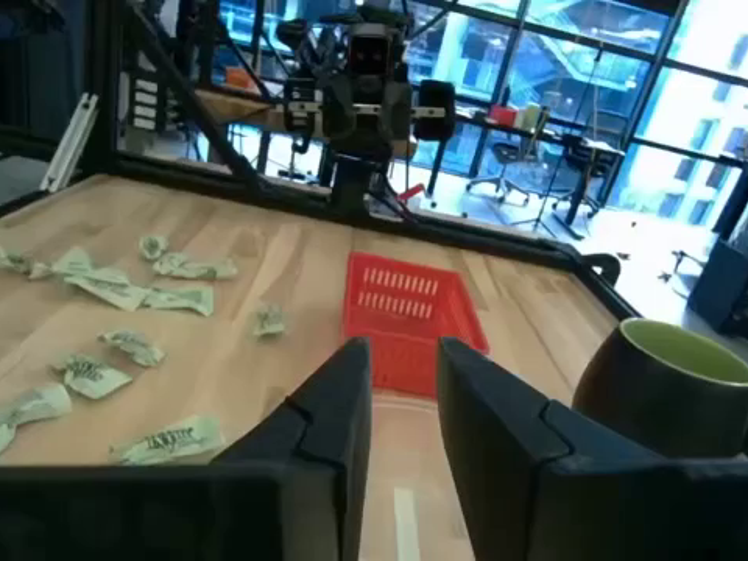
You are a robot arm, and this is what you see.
Which side of the dark green cup is its near side to the gripper, right or left, as the camera sees it?
Left
Suppose a fan blew on the dark green cup from the side that faces away from the centre of the picture. Which way would it get pushed, left or right?
Left
